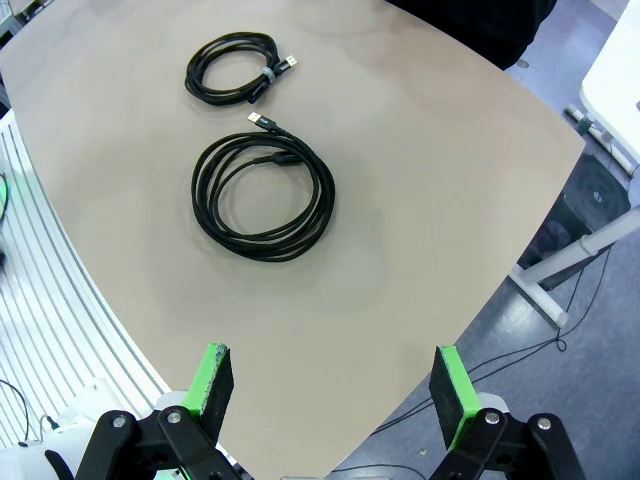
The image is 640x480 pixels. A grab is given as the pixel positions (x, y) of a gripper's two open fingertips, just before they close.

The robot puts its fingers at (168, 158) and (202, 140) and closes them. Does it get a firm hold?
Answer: No

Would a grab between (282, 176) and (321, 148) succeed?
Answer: Yes

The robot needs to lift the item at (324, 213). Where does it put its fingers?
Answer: [[191, 227], [229, 208]]

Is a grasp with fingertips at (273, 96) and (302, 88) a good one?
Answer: No

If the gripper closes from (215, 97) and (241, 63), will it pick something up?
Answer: No

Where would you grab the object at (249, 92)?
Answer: [[259, 62], [286, 54]]

